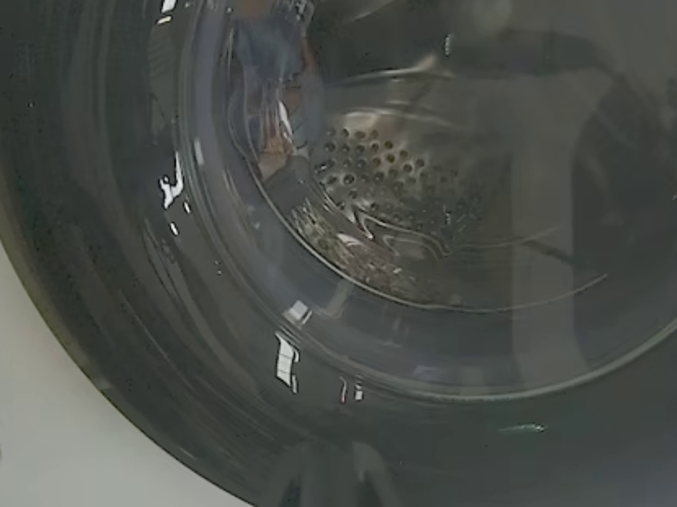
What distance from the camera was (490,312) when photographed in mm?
434

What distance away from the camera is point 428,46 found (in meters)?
0.394

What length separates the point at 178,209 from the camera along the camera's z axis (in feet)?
1.348

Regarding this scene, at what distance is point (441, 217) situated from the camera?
1.396ft

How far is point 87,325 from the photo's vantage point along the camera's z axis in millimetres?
413

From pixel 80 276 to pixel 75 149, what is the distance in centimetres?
6.4

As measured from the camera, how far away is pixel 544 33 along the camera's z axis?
0.379 metres

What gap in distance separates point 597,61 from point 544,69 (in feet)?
0.081

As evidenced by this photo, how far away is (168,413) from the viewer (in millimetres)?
427

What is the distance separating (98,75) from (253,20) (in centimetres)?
7.7

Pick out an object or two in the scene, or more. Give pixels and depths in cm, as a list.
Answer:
- door (500, 142): 40.5 cm

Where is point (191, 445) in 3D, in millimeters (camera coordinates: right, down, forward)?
(-80, 106, 432)

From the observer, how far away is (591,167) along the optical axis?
39.0 centimetres

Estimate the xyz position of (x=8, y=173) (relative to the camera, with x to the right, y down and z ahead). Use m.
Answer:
(-0.156, -0.037, 0.385)

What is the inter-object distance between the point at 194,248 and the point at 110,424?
162 mm
